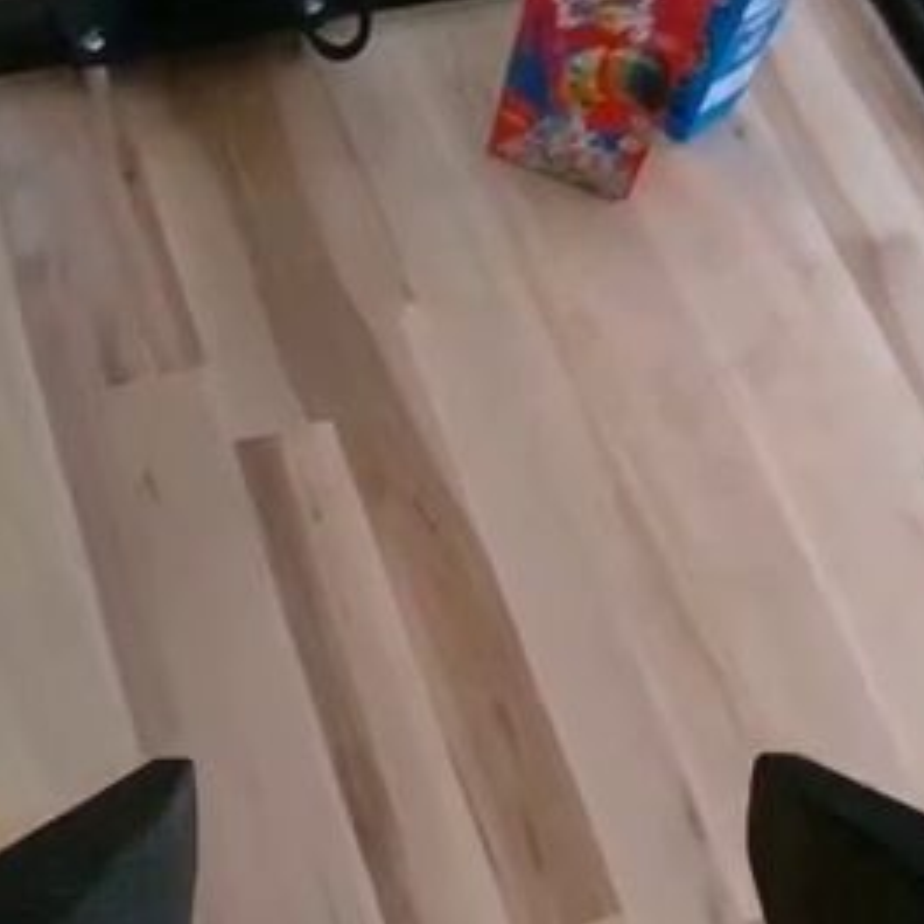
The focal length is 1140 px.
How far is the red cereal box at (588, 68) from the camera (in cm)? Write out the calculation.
Real size ~ 7.0 cm
Edge pixels: (515, 51), (672, 89)
Apparent size = sqrt((672 - 515)**2 + (89 - 51)**2) = 162 px
Distance from the camera = focal length * real size / apparent size = 1140 * 7.0 / 162 = 49.3 cm
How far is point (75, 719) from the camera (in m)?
0.29
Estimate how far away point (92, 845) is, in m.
0.08
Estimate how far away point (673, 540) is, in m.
0.49
